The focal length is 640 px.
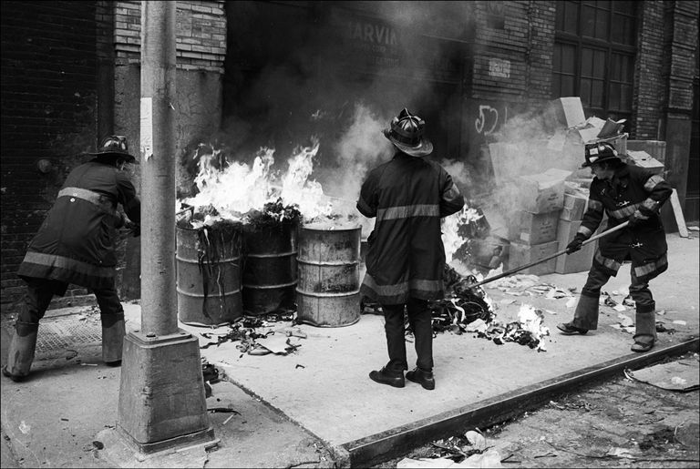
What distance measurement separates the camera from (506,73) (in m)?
11.4

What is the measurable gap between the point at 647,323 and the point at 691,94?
1069 cm

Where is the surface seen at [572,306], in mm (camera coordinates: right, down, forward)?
(2840, 918, 8102)

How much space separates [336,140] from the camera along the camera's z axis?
31.2 ft

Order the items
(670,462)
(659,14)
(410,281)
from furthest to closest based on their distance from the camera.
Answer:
(659,14) → (410,281) → (670,462)

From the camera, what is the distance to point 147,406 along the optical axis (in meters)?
3.82

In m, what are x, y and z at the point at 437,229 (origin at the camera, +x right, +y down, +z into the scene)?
(0.71, -0.04, 5.19)

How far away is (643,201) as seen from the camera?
648cm

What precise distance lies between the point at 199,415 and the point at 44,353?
2.48 m

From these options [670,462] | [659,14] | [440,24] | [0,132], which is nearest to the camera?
[670,462]

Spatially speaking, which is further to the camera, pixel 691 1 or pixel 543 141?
pixel 691 1

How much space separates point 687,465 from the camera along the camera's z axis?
4211 mm

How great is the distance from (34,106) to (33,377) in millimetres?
3103

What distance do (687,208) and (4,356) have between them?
50.4ft

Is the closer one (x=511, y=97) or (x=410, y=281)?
(x=410, y=281)

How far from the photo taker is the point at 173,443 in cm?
390

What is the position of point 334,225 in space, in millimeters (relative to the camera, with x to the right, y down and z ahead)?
(-175, -100, 6977)

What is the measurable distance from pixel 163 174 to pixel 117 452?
172 cm

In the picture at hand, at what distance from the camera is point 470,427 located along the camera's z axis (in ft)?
15.6

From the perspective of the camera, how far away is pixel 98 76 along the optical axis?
7180 millimetres

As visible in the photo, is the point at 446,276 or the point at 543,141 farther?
the point at 543,141

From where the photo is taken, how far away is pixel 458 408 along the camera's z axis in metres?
4.81

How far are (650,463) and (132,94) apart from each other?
20.8 feet
